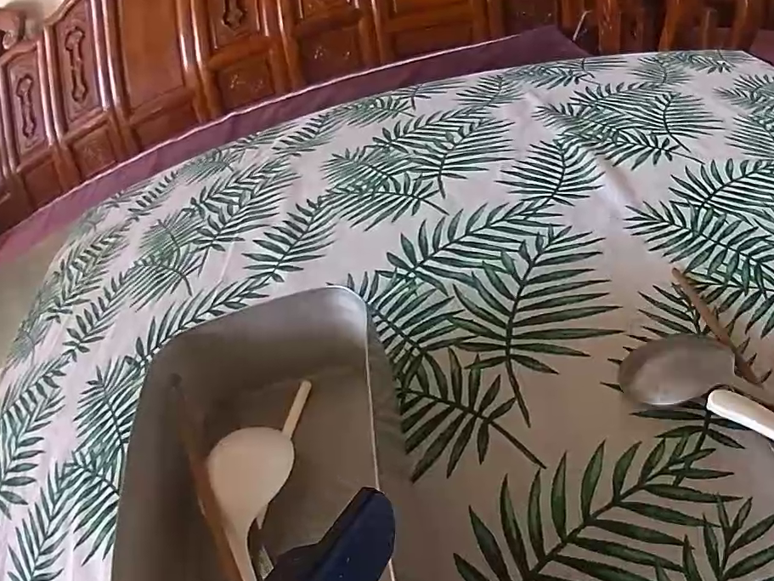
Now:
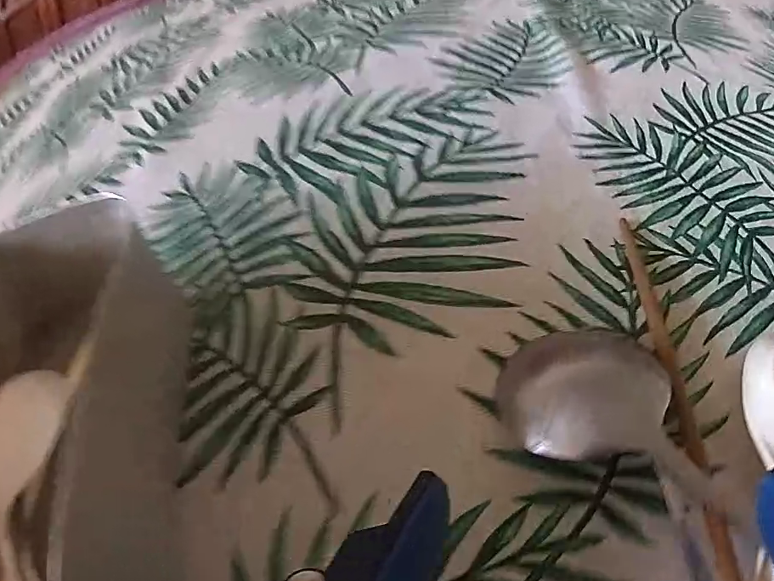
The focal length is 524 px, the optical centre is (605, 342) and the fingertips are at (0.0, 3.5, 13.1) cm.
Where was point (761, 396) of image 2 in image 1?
out of view
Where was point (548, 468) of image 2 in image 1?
[670, 416]
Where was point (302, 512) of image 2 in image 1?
[518, 475]
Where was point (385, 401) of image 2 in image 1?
[555, 399]
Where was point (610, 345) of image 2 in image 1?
[688, 342]
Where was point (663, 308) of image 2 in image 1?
[715, 316]
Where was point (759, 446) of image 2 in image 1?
out of view
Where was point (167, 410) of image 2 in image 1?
[397, 430]
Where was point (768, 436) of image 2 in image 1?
out of view
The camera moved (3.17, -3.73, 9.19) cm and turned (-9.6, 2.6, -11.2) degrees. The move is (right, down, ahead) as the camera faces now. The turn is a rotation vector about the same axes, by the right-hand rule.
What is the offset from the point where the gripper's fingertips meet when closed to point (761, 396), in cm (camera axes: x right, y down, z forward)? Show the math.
Same point in image 1: out of view, so can't triangulate
Depth by eye ≈ 15.5 cm
Right of the camera ≈ 4.8 cm
Down from the camera ≈ 1.7 cm
From the fingertips = (right, down, depth) − fingertips = (4.8, 1.7, 15.5) − (0.0, 3.5, 13.1) = (4.8, -1.8, 2.4) cm
Would the fingertips close on that exact spot? no
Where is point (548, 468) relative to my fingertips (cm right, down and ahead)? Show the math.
Same point in image 1: (670, 416)
Lens distortion: small
With the camera's turn undone = (670, 416) rotated by (9.6, -2.6, 11.2) degrees = (639, 337)
Parallax in y = 337 − 468 = -131 px
Pixels from centre = 337 − 342 = -5 px
Depth = (focal length × move down − pixels from centre × move ahead) ÷ parallax = (524 × (-3.73) − (-5) × 9.19) ÷ (-131) = (-1954.52 − (-45.95)) ÷ (-131) = -1908.57 ÷ (-131) = 14.6 cm
Right of the camera = (x − centre x) × depth ÷ focal length = (548 − 605) × 14.6 ÷ 524 = -1.6 cm
Down from the camera = (y − centre y) × depth ÷ focal length = (468 − 342) × 14.6 ÷ 524 = 3.5 cm
From the fingertips = (right, down, depth) − fingertips = (-1.6, 3.5, 14.6) − (0.0, 3.5, 13.1) = (-1.6, 0.0, 1.5) cm
Would the fingertips close on that exact spot? maybe
